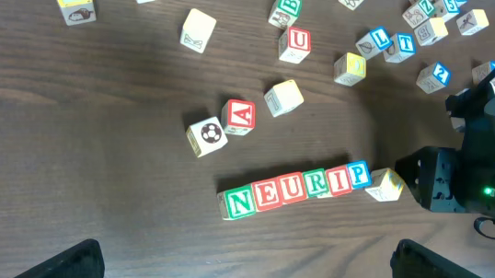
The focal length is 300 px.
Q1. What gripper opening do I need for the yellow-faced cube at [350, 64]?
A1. 4.0 centimetres

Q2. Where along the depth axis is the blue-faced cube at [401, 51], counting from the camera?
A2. 42.4 centimetres

